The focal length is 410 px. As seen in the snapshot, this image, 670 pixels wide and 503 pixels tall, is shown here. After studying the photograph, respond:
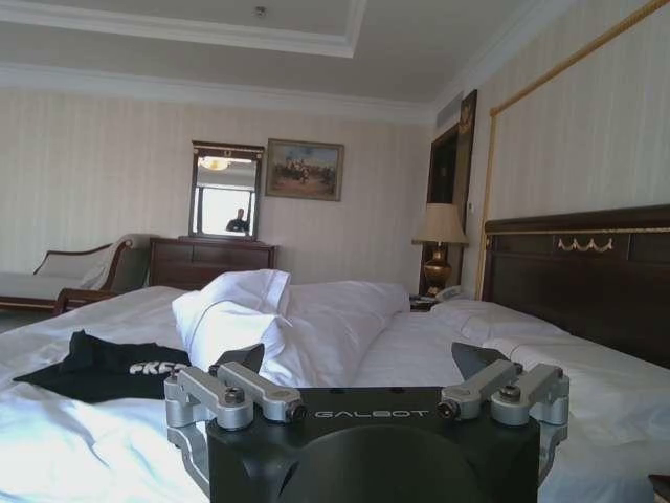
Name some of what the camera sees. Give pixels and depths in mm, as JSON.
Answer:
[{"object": "T-shirt", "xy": [99, 368], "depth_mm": 997}]

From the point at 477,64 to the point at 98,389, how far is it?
3242mm

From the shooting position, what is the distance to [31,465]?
0.708 m

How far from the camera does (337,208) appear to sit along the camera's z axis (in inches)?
166.66

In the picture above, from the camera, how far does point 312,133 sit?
4179 millimetres

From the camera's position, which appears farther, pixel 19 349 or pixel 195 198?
pixel 195 198

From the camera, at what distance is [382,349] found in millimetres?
1604

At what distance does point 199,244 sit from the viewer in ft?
12.208

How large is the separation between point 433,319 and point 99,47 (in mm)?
3426

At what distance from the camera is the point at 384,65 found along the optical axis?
11.095 feet

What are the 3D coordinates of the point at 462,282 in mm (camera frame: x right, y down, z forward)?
(958, 194, 3159)

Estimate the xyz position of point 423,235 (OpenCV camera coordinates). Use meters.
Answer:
(0.634, -0.159, 3.028)

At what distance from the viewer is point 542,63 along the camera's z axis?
223.5 cm

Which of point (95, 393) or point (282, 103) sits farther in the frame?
point (282, 103)

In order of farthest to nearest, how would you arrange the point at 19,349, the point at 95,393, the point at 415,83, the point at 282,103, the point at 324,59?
the point at 282,103
the point at 415,83
the point at 324,59
the point at 19,349
the point at 95,393

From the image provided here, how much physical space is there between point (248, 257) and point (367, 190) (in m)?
1.401

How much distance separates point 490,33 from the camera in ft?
9.126

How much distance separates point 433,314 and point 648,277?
1.155 m
